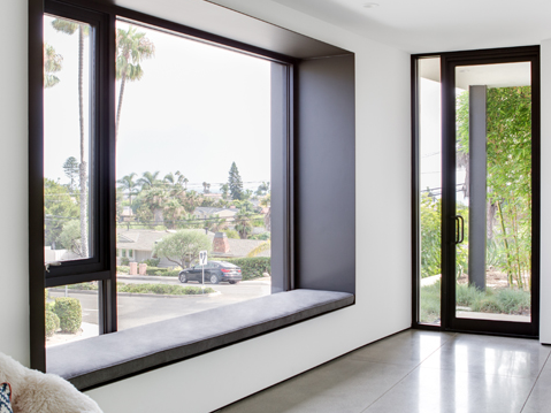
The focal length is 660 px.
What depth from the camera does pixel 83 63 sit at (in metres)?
3.37

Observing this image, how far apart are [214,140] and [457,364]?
237cm

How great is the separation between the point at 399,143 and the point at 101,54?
10.4 feet

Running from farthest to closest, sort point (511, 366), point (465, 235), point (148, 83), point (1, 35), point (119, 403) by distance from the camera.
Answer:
point (465, 235), point (511, 366), point (148, 83), point (119, 403), point (1, 35)

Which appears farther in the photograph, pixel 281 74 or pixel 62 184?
pixel 281 74

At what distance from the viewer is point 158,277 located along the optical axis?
3898mm

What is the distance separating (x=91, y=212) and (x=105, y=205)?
82mm

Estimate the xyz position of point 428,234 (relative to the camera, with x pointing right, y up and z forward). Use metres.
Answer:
(1.41, -0.25, 6.06)

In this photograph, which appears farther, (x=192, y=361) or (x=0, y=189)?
(x=192, y=361)

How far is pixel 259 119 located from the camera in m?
4.85

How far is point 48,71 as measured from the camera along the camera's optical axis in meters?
3.22

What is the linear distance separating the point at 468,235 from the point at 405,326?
1008 mm

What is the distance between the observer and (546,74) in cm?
536

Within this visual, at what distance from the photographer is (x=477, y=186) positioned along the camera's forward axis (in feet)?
19.2

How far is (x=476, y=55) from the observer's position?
5.78m

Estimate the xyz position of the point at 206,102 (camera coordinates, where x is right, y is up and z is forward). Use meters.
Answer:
(-0.45, 0.68, 4.27)

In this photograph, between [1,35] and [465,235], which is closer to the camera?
[1,35]

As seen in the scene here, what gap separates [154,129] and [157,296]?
0.98 meters

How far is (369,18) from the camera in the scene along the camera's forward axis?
475cm

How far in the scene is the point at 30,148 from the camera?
2.66 m

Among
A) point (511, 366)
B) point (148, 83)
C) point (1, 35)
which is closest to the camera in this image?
point (1, 35)

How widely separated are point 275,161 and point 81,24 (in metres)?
2.02

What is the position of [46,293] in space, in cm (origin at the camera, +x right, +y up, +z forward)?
(-112, -43, 325)
